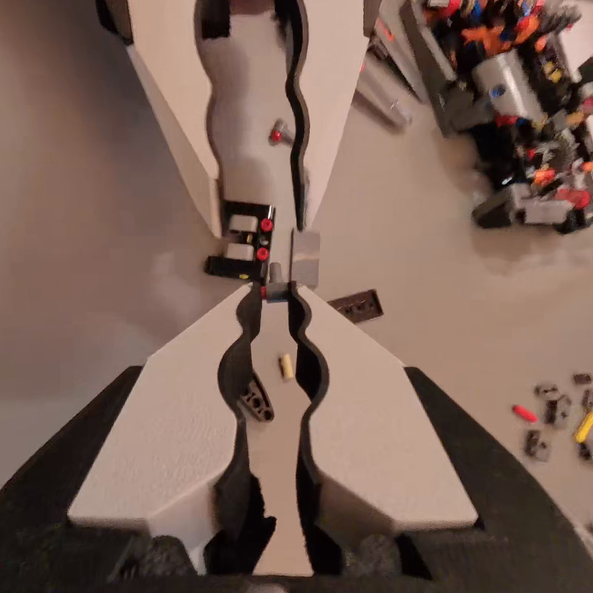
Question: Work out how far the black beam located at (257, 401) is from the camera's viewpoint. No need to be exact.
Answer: 19 centimetres

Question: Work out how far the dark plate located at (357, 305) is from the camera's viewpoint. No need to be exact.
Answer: 23 centimetres

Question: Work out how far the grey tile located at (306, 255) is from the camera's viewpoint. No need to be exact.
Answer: 23 centimetres

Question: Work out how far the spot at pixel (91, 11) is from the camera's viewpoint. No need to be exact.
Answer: 22 centimetres

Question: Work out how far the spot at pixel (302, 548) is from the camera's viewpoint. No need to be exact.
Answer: 19 centimetres

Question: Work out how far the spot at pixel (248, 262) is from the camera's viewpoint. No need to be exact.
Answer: 20 centimetres

